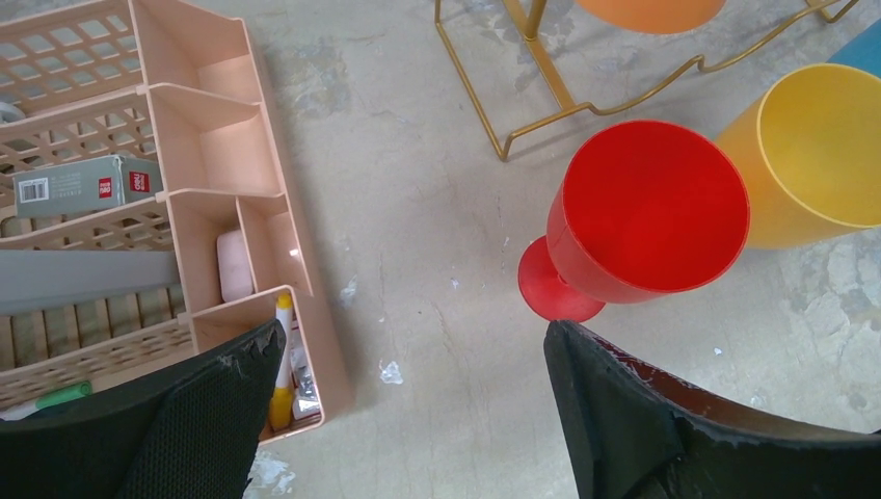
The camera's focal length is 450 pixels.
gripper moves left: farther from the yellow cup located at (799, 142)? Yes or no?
Yes.

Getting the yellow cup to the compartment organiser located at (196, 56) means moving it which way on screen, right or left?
Left.

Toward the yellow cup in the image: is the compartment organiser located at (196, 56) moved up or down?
Down.

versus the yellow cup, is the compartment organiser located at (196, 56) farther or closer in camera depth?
Farther.

